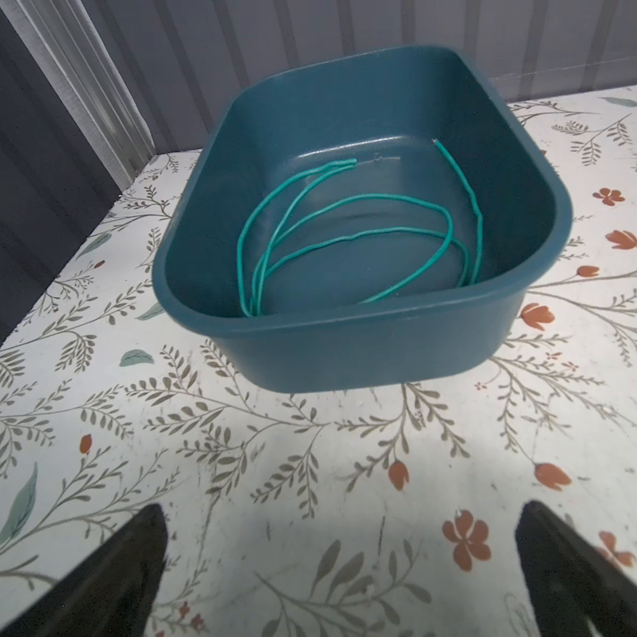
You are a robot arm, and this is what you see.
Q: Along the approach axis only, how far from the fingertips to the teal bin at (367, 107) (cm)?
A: about 26 centimeters
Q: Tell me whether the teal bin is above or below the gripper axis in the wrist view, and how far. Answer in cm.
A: 10 centimeters up
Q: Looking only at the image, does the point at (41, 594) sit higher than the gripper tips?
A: no
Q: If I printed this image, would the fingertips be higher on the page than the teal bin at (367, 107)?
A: no
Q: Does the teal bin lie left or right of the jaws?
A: right
